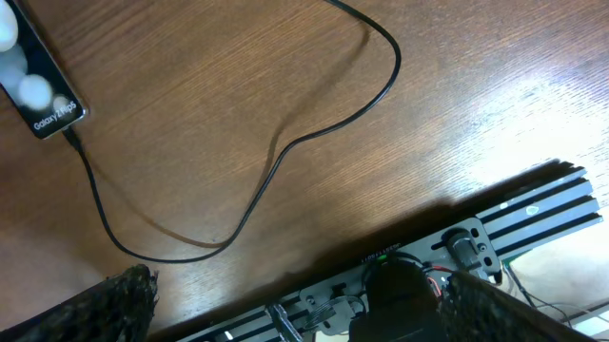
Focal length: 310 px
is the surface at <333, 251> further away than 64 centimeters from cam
No.

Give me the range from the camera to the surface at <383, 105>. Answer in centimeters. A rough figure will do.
30 centimeters.

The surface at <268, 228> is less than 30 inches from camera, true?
Yes.

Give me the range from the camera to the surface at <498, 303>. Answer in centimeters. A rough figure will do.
7 centimeters.

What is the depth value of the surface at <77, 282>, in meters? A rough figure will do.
0.40 meters.

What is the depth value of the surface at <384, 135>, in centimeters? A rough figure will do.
31 centimeters.

